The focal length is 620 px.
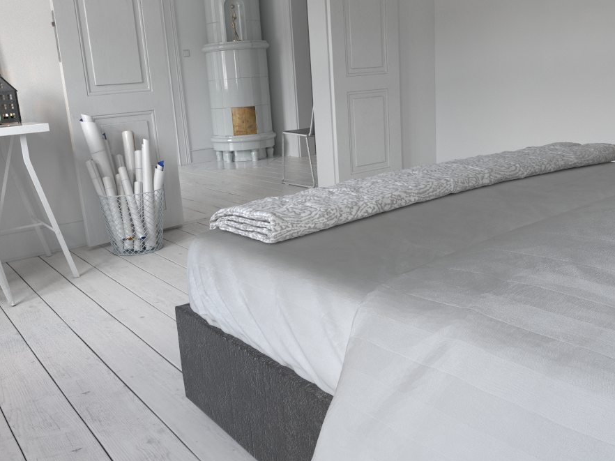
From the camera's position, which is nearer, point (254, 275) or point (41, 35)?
point (254, 275)

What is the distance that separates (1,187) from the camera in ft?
11.2

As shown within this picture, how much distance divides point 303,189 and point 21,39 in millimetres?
2473

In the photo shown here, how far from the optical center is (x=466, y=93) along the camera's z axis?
5.04m

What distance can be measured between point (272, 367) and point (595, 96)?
3.72m

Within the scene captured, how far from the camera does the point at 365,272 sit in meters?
1.17

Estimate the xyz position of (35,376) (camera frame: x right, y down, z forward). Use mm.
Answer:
(-903, 484, 2027)

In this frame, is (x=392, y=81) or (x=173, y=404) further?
(x=392, y=81)

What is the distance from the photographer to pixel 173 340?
2.25m

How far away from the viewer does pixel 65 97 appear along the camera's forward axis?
3410 millimetres

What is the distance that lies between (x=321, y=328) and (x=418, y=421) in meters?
0.31

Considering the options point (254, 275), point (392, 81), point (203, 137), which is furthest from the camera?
point (203, 137)

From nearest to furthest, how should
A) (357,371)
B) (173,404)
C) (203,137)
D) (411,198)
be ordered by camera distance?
(357,371) → (411,198) → (173,404) → (203,137)

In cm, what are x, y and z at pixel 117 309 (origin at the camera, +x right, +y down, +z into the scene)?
(-81, 34, 261)

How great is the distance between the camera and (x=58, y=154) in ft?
11.7

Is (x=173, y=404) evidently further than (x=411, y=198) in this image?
Yes

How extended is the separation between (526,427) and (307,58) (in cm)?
676

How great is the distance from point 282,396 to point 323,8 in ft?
12.4

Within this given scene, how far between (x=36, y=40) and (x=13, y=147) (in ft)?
2.00

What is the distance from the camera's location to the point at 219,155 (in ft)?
24.4

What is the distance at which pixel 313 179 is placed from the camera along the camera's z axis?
5.10m

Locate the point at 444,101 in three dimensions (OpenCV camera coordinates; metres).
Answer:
(1.15, -1.08, 5.24)

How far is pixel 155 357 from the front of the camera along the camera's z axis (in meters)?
2.12
